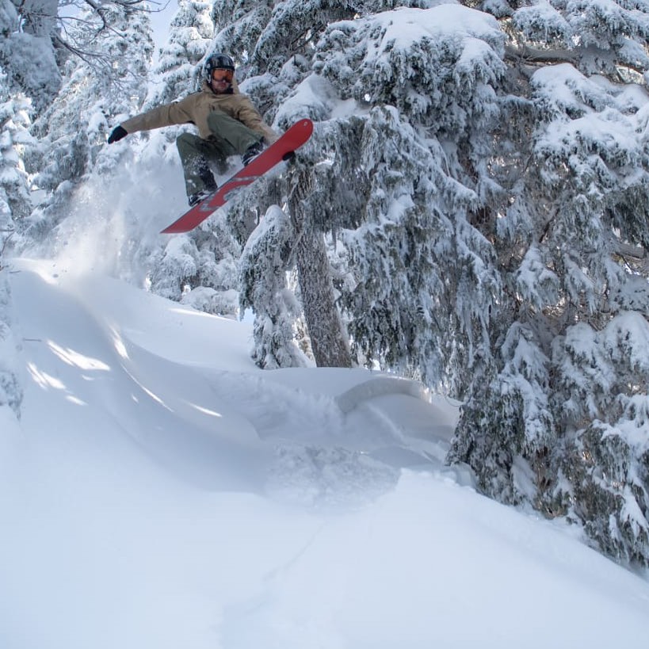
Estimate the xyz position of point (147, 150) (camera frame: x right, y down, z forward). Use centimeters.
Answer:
(-357, -351, 1267)

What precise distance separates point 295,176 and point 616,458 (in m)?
5.39

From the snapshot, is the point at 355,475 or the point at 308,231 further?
the point at 308,231

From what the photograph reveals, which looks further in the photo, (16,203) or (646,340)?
(16,203)

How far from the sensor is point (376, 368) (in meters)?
11.8

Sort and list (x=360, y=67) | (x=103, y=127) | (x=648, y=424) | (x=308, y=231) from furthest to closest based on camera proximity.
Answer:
1. (x=103, y=127)
2. (x=308, y=231)
3. (x=360, y=67)
4. (x=648, y=424)

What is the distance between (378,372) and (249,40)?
565cm

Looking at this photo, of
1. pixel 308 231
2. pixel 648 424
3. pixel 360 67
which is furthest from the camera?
pixel 308 231

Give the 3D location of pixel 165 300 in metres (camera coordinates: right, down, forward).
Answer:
(-4.22, -0.63, 16.62)

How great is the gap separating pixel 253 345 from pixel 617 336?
9.12 metres

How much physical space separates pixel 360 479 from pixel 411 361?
151 cm

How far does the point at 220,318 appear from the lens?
17312 millimetres

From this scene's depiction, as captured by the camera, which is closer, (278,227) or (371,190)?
(371,190)

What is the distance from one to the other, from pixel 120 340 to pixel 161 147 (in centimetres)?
579

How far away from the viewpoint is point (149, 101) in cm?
1334

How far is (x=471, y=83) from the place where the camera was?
6844 mm

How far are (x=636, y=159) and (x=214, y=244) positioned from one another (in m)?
15.3

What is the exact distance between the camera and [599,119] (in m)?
6.85

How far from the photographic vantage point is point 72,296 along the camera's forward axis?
829cm

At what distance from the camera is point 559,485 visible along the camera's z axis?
6.66 m

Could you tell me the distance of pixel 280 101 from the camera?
352 inches

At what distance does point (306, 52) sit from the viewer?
960cm

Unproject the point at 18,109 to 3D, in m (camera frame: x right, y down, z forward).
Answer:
(-10.31, -7.24, 21.12)
